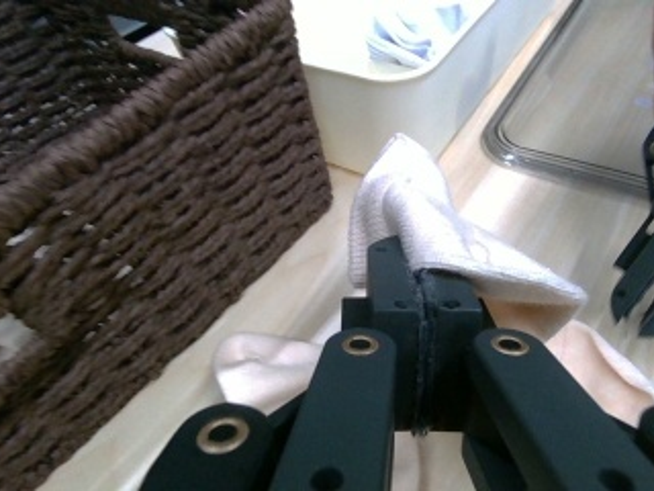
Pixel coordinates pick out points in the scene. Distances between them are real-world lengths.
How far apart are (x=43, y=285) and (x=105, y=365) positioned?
0.182 ft

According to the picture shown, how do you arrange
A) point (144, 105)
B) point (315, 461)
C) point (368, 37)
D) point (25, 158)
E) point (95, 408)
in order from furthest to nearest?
point (25, 158), point (368, 37), point (95, 408), point (144, 105), point (315, 461)

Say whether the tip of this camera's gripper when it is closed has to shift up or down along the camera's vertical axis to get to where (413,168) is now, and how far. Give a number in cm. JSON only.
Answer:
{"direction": "up", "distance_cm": 3.4}

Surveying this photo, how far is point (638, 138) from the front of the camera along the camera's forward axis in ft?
0.853

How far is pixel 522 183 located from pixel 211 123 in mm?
179

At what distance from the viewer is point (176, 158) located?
0.174m

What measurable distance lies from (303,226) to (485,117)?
0.499ft

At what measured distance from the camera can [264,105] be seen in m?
0.198

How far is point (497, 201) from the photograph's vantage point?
251 millimetres

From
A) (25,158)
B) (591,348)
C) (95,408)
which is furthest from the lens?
(25,158)

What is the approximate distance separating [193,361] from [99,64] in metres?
0.250

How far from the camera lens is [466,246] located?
0.337ft

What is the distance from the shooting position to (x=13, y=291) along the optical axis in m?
0.149

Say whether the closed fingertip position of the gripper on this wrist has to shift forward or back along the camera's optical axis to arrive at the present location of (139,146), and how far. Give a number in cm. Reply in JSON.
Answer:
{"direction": "forward", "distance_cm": 4.9}

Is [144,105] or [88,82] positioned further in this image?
[88,82]

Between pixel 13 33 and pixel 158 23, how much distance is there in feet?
0.512

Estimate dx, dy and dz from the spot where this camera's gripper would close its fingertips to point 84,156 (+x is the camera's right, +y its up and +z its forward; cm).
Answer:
(-9.7, 3.6, 3.6)

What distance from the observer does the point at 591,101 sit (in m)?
0.290

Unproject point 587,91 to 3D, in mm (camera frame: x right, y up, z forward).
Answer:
(185, 110, 297)

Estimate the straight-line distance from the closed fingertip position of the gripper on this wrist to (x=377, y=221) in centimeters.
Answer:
3.4

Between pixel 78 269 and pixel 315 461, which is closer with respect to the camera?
pixel 315 461

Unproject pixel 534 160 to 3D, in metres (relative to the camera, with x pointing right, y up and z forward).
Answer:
(0.129, 0.053, 0.264)

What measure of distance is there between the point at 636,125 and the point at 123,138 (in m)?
0.292

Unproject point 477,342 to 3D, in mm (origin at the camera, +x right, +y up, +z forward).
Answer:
(25, -16, 71)

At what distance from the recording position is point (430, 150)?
265 mm

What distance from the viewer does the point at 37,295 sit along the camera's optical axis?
0.156 m

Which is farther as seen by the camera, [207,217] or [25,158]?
[25,158]
